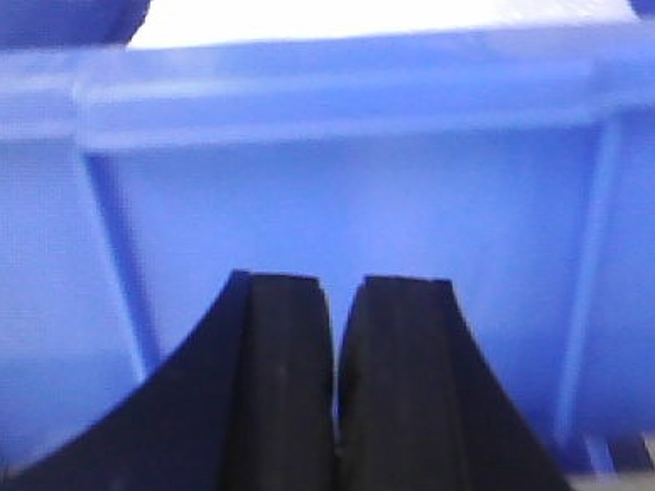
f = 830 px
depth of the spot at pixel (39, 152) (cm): 22.4
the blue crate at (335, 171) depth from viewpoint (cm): 22.9
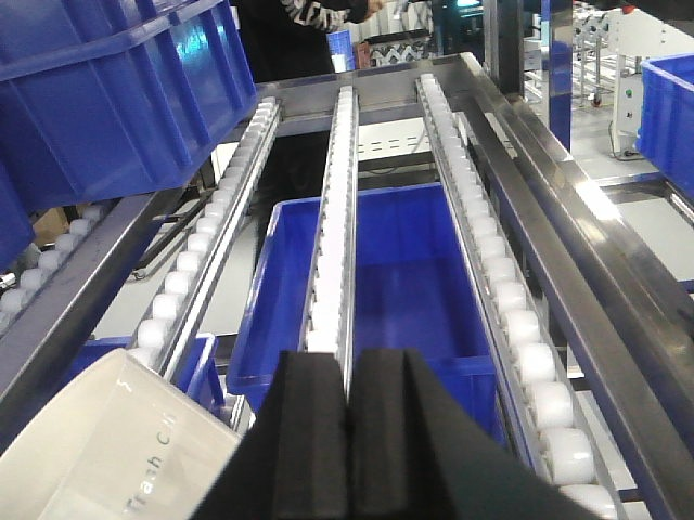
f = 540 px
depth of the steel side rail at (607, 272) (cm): 41.2
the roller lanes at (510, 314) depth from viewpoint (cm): 38.7
